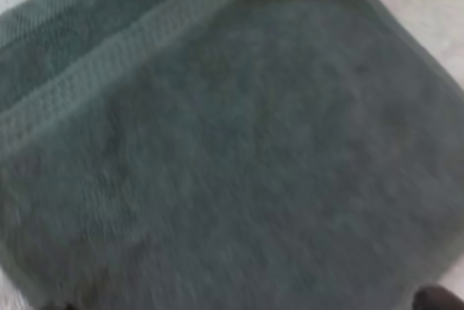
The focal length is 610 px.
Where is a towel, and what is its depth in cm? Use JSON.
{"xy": [217, 115], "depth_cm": 34.9}
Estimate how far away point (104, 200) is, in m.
0.317
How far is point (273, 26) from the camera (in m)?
0.372
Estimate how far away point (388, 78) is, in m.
0.385
